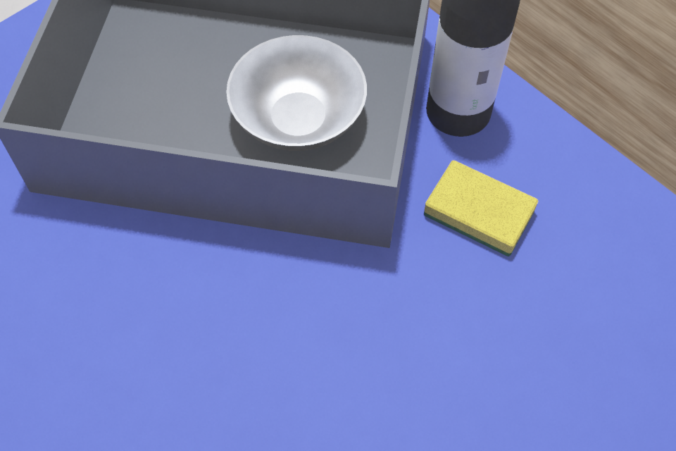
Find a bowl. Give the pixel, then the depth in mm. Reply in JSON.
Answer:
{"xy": [296, 92], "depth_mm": 1030}

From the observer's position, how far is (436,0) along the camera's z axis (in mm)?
1598

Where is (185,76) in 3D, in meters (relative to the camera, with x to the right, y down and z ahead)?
(-0.181, -0.177, 1.047)

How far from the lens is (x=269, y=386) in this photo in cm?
85.8

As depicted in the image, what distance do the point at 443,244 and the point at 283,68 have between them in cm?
28.5

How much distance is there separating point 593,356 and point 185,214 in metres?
0.45

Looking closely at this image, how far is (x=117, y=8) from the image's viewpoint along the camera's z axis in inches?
43.32

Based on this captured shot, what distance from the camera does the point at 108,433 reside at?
83.4 centimetres

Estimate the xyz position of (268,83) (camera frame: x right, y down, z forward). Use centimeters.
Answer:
(-8.1, -16.6, 102.7)

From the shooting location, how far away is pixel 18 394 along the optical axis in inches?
33.57

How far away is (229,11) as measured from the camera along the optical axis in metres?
1.09

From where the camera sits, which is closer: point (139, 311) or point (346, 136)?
point (139, 311)

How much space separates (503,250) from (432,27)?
324mm

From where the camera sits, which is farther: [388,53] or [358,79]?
[388,53]

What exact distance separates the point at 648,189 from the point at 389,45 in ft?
1.14

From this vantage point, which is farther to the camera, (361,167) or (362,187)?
(361,167)

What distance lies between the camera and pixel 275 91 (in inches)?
40.53

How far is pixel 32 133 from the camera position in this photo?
33.95 inches
